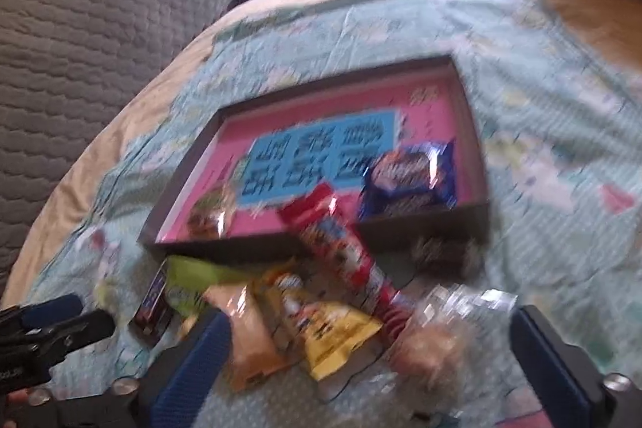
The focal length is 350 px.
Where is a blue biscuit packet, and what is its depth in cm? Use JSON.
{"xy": [413, 177], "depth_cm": 23.8}
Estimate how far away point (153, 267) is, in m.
0.28
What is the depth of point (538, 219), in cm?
22.0
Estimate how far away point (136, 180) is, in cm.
40.4
